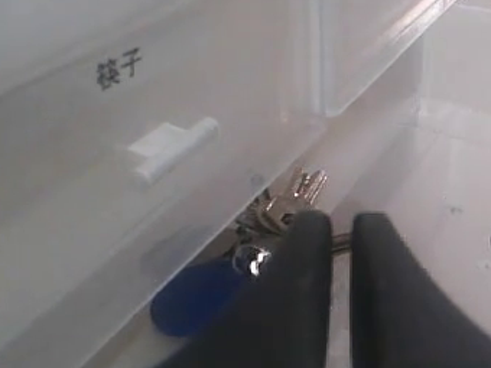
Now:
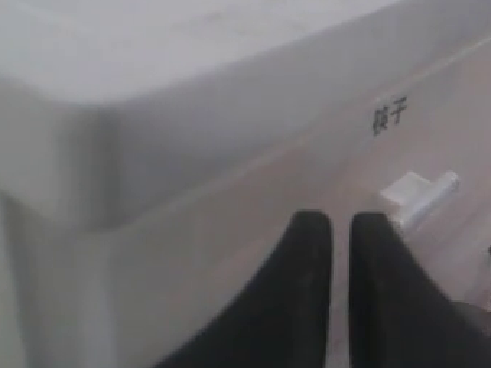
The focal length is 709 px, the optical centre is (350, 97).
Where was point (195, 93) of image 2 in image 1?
out of view
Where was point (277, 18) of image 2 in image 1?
out of view
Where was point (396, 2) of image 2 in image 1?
out of view
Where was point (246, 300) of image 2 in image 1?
on the gripper
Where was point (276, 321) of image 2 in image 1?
on the gripper
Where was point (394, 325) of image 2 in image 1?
on the gripper
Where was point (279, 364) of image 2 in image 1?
on the gripper
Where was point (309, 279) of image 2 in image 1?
on the gripper
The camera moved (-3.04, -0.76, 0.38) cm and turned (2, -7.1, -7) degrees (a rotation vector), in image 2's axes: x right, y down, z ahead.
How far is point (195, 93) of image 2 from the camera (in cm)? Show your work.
Match in image 1: out of view, so can't triangulate
Depth: about 7.8 cm
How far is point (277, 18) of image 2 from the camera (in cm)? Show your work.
Match in image 1: out of view, so can't triangulate
Depth: about 9.5 cm
